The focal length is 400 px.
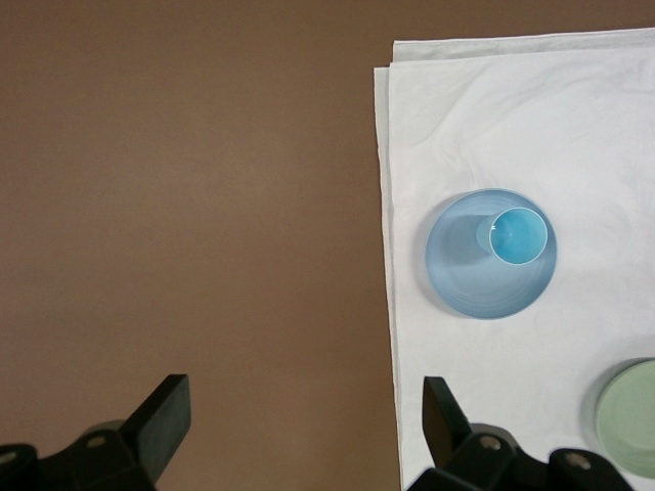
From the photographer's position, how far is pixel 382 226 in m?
0.614

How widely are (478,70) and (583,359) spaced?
479 millimetres

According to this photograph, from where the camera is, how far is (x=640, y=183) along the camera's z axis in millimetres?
590

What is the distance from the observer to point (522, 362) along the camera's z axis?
0.629 meters

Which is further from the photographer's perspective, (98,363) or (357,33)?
(98,363)

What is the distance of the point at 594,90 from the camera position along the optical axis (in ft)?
1.890

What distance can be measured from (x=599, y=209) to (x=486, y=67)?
0.899 ft

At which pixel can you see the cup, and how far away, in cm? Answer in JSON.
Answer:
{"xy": [519, 234], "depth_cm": 57.0}

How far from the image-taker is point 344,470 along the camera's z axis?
2.174ft

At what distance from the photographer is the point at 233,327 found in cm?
64.2

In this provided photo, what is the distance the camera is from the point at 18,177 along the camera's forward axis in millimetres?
625

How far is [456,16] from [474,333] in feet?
1.567

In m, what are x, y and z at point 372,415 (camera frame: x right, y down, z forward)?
(0.068, 0.273, 0.649)

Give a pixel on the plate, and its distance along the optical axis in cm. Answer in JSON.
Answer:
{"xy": [465, 272], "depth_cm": 60.9}

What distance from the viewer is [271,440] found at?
2.170 feet

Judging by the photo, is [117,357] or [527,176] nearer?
[527,176]

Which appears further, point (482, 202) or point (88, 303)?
point (88, 303)

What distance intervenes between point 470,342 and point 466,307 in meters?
0.063

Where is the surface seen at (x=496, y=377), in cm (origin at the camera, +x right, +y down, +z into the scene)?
(26.7, 20.6, 63.3)
